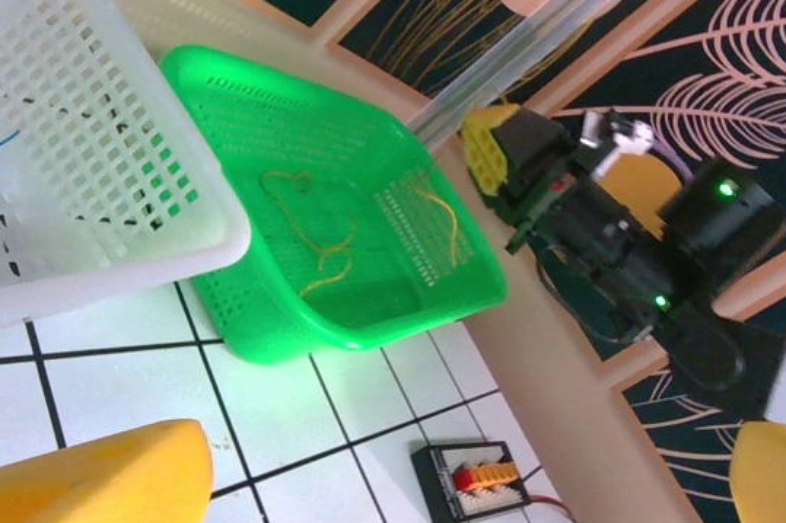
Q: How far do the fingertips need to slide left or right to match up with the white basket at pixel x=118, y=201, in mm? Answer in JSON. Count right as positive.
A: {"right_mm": -210}
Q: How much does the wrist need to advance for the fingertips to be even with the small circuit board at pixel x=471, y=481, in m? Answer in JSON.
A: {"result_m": 0.288}
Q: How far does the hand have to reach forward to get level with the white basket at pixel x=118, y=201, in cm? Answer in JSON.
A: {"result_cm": 25.1}
